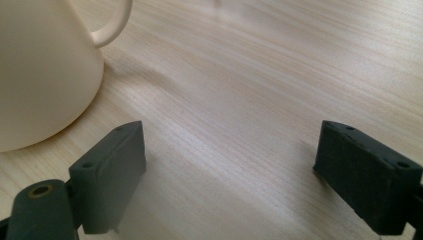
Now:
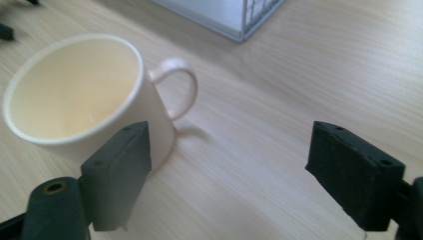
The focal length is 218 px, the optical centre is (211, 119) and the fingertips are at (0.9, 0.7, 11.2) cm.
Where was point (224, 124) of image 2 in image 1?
[190, 62]
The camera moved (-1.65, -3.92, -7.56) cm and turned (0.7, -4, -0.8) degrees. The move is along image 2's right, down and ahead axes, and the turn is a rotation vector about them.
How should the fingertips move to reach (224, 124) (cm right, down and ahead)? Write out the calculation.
Same point in image 1: (190, 62)
Lens distortion: small
With the camera's turn undone = (190, 62) rotated by (-0.7, 4, 0.8) degrees = (206, 65)
Disparity in y = 65 - 124 = -59 px
Pixels from centre = 65 - 119 = -54 px
Depth = (focal length * move down - pixels from centre * move ahead) / disparity = (218 * (-3.92) - (-54) * (-7.56)) / (-59) = (-854.56 - 408.24) / (-59) = -1262.8 / (-59) = 21.4 cm
Right of the camera = (x - centre x) * depth / focal length = (224 - 211) * 21.4 / 218 = 1.3 cm
Down from the camera = (y - centre y) * depth / focal length = (124 - 119) * 21.4 / 218 = 0.5 cm
From the fingertips = (right, down, depth) - fingertips = (1.3, 0.5, 21.4) - (0.9, 0.7, 11.2) = (0.4, -0.2, 10.2) cm
Between the fingers? no
